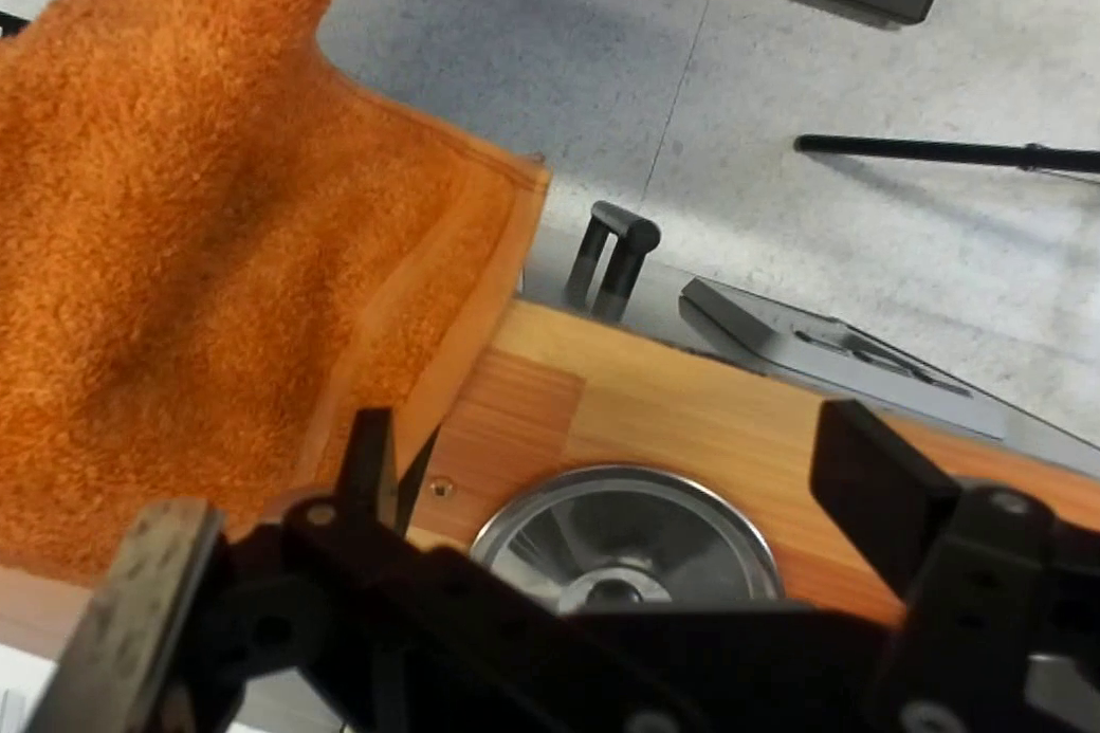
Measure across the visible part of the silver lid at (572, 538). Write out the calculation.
Real size ≈ 8.5 cm
Edge pixels: (470, 545), (755, 528)
Size in the image = sqrt((755 - 470)^2 + (545 - 528)^2) = 286 px
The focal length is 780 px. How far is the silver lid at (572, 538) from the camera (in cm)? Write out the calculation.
Distance = focal length * real size / size in the image = 780 * 8.5 / 286 = 23.2 cm
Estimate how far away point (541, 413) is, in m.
0.228
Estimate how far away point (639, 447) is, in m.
0.228
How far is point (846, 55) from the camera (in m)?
0.721
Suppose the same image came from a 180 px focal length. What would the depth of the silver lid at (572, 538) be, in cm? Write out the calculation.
Distance = focal length * real size / size in the image = 180 * 8.5 / 286 = 5.3 cm
